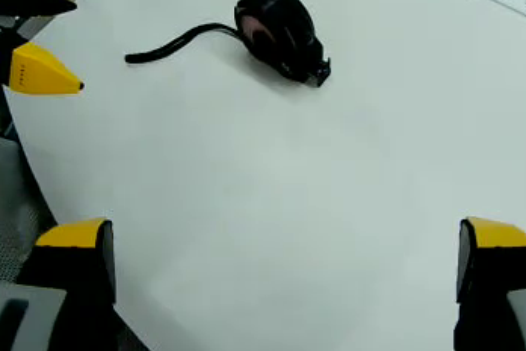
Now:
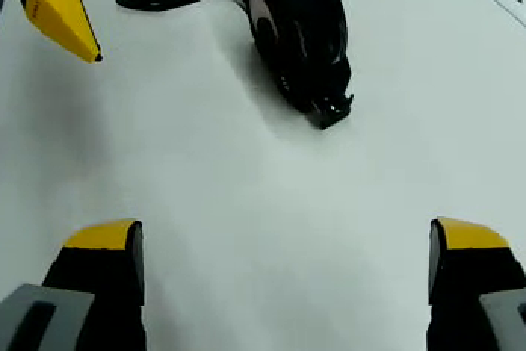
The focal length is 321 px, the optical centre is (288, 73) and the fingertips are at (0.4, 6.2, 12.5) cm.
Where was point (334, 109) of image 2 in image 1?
[321, 70]
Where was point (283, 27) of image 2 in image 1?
[276, 33]
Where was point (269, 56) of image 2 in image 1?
[268, 57]
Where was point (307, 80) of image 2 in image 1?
[299, 60]
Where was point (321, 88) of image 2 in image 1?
[309, 62]
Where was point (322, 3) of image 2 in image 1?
[293, 10]
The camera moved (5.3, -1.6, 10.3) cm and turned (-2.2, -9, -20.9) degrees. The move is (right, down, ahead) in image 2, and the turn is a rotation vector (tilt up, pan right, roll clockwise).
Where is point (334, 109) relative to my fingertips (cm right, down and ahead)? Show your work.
Same point in image 1: (321, 70)
Lens distortion: small
Corrected for the turn = (321, 70) rotated by (2.2, 9, 20.9) degrees = (373, 79)
Parallax in x = 373 - 334 = 39 px
Pixels from centre = 373 - 288 = 85 px
Depth = (focal length · move right - pixels from centre · move ahead) / parallax = (321 · 5.3 - 85 · 10.3) / 39 = (1701.3 - 875.5) / 39 = 825.8 / 39 = 21.2 cm
Right of the camera = (x - centre x) · depth / focal length = (334 - 288) · 21.2 / 321 = 3.0 cm
Down from the camera = (y - centre y) · depth / focal length = (109 - 73) · 21.2 / 321 = 2.4 cm
Offset = (right, down, depth) - fingertips = (3.0, 2.4, 21.2) - (0.4, 6.2, 12.5) = (2.6, -3.8, 8.7) cm
Between the fingers? no
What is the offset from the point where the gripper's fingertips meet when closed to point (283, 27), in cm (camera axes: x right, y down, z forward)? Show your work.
Same point in image 1: (276, 33)
Lens distortion: small
Corrected for the turn = (276, 33) rotated by (2.2, 9, 20.9) degrees = (343, 28)
Parallax in x = 343 - 283 = 60 px
Pixels from centre = 343 - 288 = 55 px
Depth = (focal length · move right - pixels from centre · move ahead) / parallax = (321 · 5.3 - 55 · 10.3) / 60 = (1701.3 - 566.5) / 60 = 1134.8 / 60 = 18.9 cm
Right of the camera = (x - centre x) · depth / focal length = (283 - 288) · 18.9 / 321 = -0.3 cm
Down from the camera = (y - centre y) · depth / focal length = (27 - 73) · 18.9 / 321 = -2.7 cm
Offset = (right, down, depth) - fingertips = (-0.3, -2.7, 18.9) - (0.4, 6.2, 12.5) = (-0.7, -8.9, 6.4) cm
Between the fingers? no
